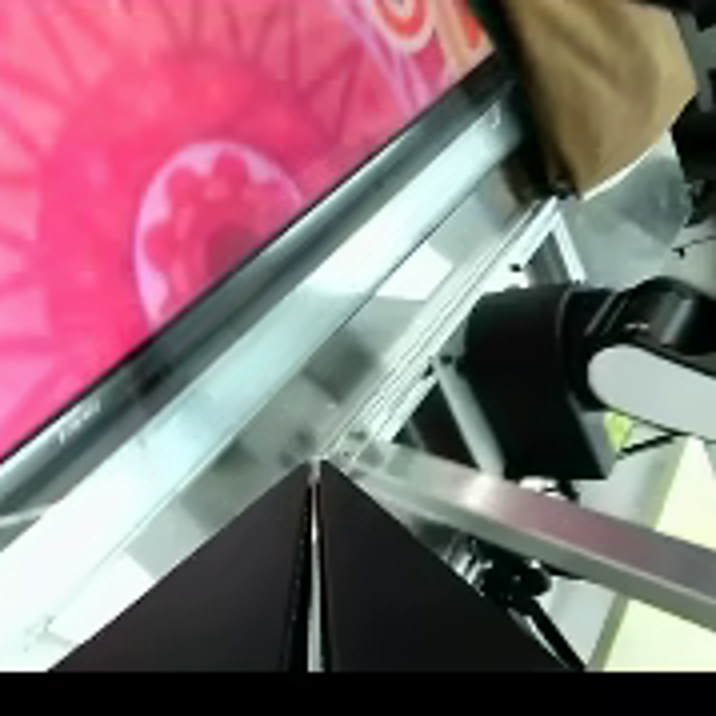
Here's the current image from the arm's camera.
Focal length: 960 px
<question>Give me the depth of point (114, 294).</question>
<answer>48 centimetres</answer>
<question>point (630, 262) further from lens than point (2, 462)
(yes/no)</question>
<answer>yes</answer>
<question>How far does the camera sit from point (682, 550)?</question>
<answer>40 centimetres</answer>
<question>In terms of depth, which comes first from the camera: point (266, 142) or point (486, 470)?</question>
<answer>point (266, 142)</answer>
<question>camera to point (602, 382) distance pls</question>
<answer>62 centimetres</answer>
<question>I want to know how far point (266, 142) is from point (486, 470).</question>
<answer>28 centimetres</answer>
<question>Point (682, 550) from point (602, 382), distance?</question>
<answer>23 centimetres</answer>
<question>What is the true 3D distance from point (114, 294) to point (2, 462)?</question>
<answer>10 centimetres</answer>
